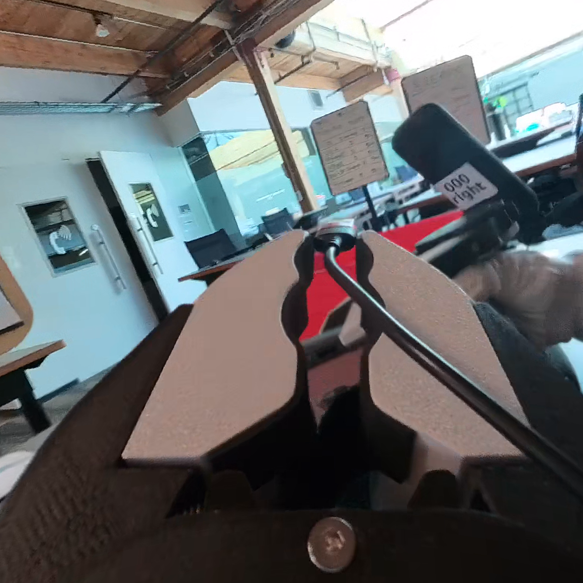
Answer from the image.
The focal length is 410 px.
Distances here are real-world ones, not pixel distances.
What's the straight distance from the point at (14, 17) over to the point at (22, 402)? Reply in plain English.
The distance from the point at (14, 17) to the point at (22, 402) is 3.850 meters.
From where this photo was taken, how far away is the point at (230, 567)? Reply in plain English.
From the lens, the point at (230, 567) is about 0.051 meters away.
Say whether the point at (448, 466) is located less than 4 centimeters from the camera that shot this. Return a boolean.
false
